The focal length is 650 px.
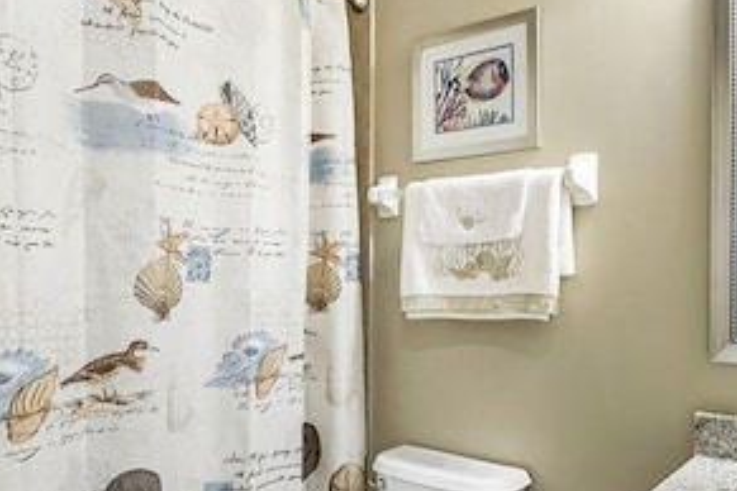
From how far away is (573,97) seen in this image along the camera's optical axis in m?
1.53

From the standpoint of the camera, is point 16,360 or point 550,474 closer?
point 16,360

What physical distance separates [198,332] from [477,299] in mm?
668

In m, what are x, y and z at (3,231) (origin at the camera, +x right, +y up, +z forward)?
(-0.64, 0.02, 1.27)

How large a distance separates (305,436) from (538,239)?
33.4 inches

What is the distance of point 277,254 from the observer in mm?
1713

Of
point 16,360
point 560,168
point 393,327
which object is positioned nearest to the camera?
point 16,360

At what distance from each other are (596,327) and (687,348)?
8.3 inches

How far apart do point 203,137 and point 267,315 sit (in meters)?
0.45

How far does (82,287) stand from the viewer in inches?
54.1

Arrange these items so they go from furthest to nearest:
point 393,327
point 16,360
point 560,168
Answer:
point 393,327 > point 560,168 > point 16,360

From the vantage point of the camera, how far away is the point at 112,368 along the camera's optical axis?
142 centimetres

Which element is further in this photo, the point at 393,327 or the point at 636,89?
the point at 393,327

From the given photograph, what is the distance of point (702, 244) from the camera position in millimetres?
1322

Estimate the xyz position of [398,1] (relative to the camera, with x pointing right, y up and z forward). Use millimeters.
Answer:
(100, 682, 1887)

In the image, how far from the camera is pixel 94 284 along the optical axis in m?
1.42

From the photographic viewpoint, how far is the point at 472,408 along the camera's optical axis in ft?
5.51

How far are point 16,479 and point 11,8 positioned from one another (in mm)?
862

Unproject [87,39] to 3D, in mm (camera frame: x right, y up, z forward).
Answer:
(-557, 413, 1433)

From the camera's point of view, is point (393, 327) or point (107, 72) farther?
point (393, 327)

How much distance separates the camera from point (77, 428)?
53.8 inches

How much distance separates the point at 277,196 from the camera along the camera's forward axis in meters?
1.73

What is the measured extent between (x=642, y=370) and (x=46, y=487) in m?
1.24
